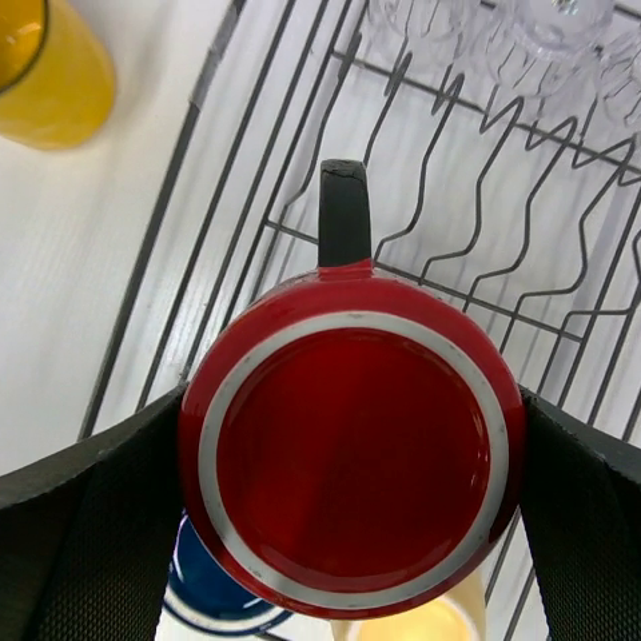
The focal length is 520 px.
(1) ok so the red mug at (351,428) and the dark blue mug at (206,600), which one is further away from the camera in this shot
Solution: the dark blue mug
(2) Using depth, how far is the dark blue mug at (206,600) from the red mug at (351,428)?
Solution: approximately 163 mm
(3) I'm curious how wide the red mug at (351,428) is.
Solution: approximately 76 mm
